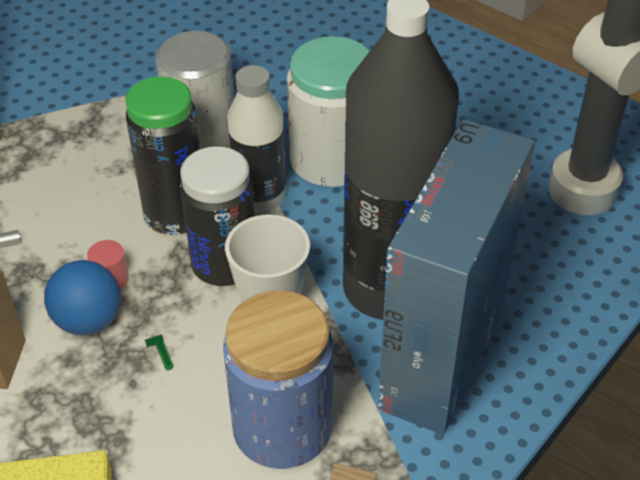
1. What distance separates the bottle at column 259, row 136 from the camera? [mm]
1000
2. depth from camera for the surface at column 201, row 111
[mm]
1082
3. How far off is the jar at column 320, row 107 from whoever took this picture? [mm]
1016
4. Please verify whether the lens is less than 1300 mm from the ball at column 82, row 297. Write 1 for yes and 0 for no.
1
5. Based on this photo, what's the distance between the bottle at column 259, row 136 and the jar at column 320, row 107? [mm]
65
